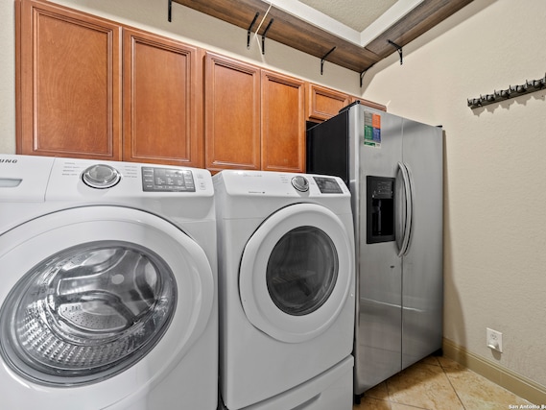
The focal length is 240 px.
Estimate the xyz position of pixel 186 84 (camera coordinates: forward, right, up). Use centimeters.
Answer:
(145, -50, 70)

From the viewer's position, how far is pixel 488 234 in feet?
4.84

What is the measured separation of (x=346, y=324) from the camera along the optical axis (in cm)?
118

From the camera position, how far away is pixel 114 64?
129 centimetres

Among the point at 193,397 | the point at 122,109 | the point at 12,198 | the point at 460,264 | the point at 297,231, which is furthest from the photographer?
the point at 460,264

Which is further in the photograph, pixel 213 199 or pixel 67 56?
pixel 67 56

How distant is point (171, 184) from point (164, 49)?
1.02 m

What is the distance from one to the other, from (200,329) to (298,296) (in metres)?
0.47

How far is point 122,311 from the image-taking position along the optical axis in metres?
0.86

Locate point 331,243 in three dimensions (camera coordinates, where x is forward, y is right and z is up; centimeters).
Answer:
(114, 28, -18)

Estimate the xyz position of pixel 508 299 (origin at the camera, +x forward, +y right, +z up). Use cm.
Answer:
(138, 141, -56)

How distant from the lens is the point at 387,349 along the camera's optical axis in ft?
4.62

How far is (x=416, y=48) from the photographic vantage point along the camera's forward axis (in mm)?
1927

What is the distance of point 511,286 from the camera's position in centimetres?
137

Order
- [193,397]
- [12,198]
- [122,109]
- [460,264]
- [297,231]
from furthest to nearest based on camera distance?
1. [460,264]
2. [122,109]
3. [297,231]
4. [193,397]
5. [12,198]

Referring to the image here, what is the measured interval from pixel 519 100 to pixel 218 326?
6.52ft

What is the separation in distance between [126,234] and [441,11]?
7.81 ft

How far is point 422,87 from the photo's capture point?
1868mm

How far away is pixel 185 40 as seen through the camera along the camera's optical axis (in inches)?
67.4

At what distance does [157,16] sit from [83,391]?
6.52 feet

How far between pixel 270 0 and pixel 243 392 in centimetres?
222

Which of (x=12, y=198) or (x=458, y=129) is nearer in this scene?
(x=12, y=198)

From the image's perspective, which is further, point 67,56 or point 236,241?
point 67,56
